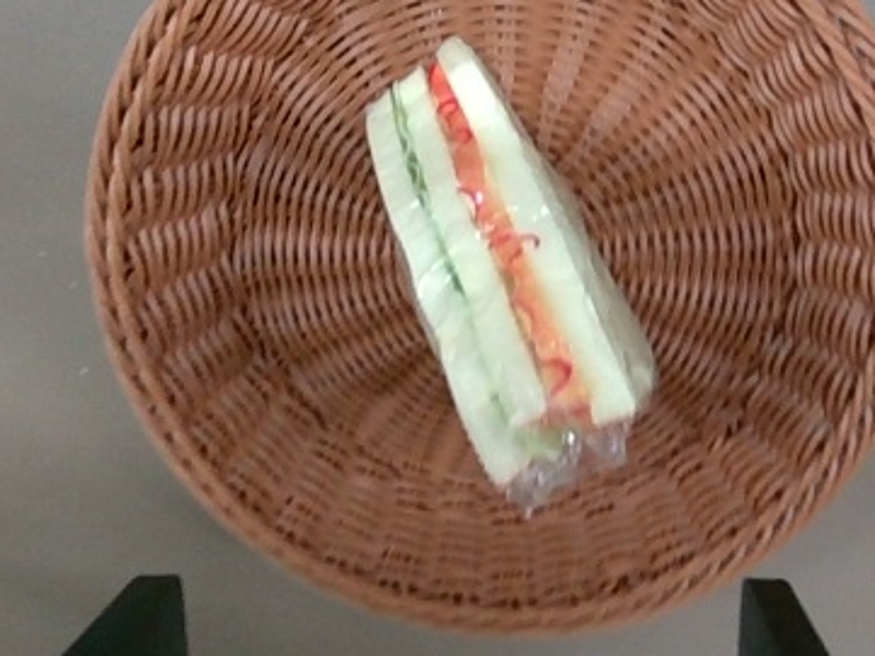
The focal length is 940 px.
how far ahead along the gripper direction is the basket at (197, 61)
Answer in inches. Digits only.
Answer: 6.9
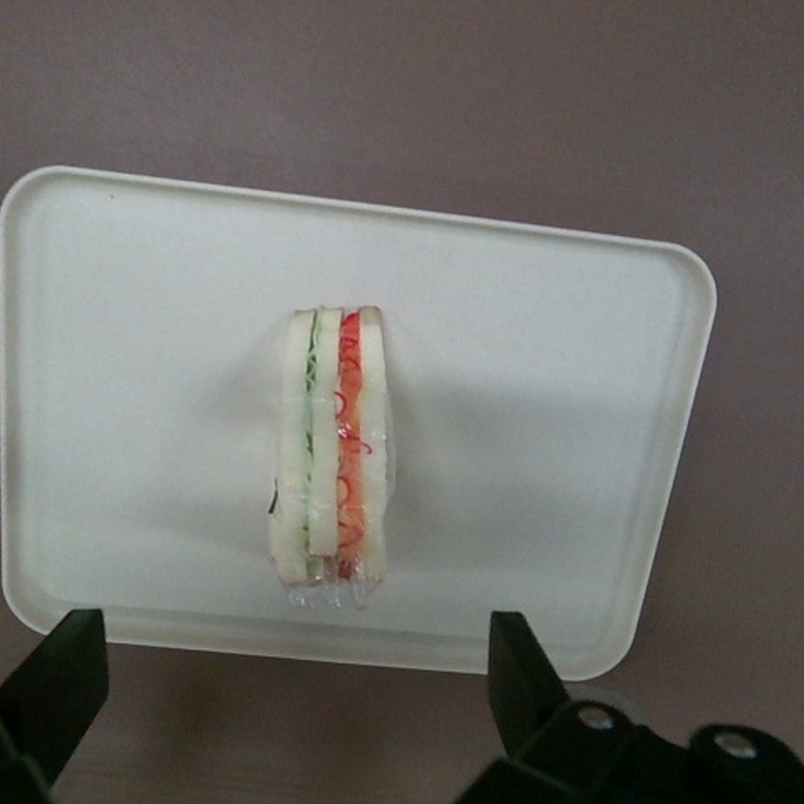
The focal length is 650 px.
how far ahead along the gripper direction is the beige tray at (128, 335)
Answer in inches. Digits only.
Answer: 8.0
